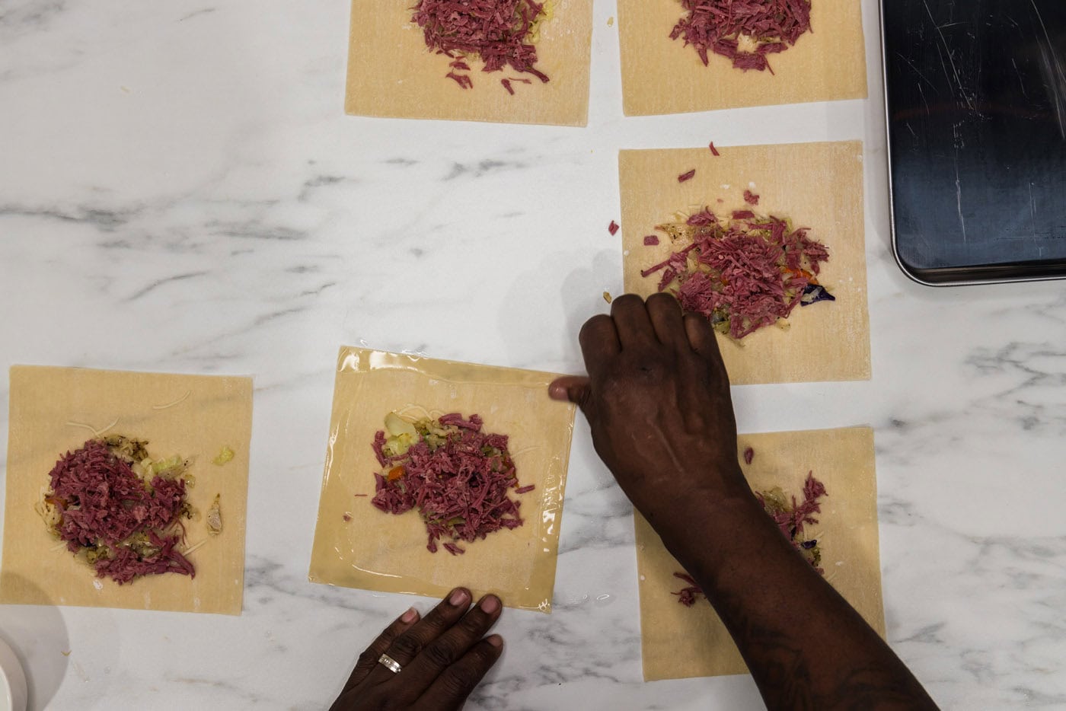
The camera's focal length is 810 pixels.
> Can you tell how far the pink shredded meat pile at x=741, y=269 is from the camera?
Approx. 531 millimetres
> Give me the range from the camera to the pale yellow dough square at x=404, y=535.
Approx. 552 millimetres
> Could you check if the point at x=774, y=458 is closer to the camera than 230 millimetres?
No
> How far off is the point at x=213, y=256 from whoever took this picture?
Approx. 555 millimetres
